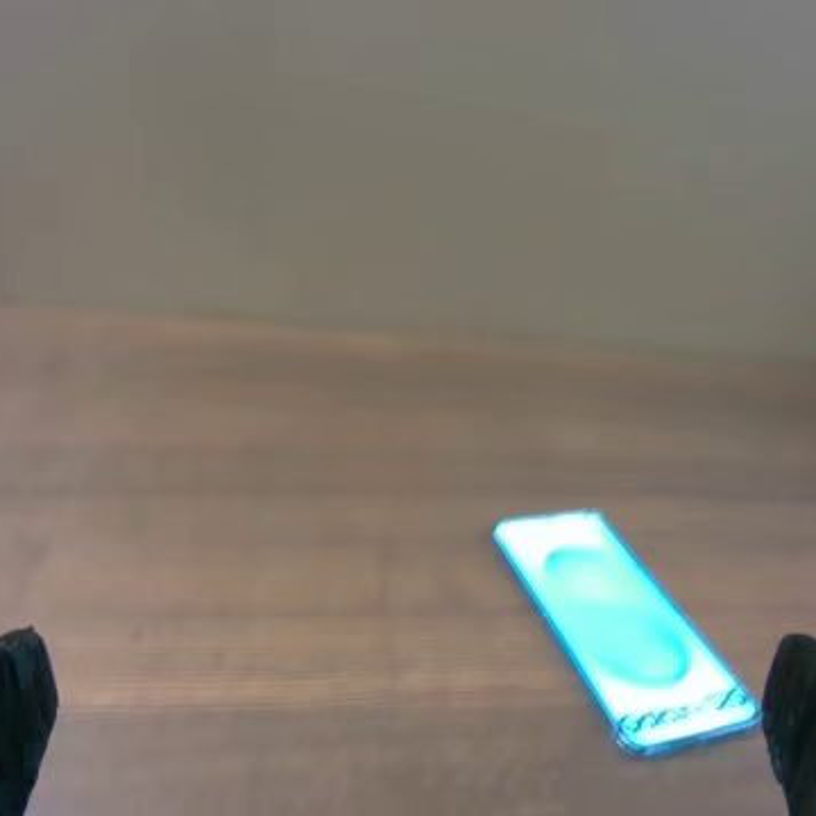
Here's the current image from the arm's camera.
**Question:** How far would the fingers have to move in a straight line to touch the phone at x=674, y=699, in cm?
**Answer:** 26.5

